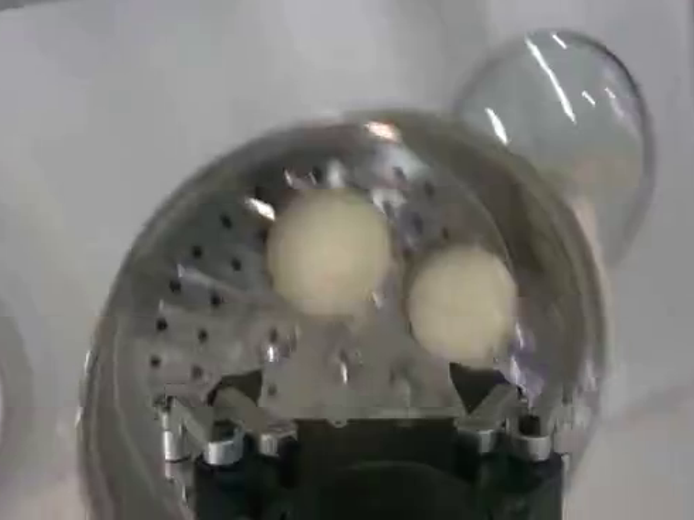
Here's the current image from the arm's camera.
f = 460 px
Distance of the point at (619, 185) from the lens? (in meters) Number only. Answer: 0.566
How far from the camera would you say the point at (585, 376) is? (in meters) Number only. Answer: 0.289
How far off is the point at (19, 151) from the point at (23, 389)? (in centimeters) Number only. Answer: 19.4
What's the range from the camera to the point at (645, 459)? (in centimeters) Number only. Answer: 54.6
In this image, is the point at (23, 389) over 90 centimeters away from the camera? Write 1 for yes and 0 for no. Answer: 0
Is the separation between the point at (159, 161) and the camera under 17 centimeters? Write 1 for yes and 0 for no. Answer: 0
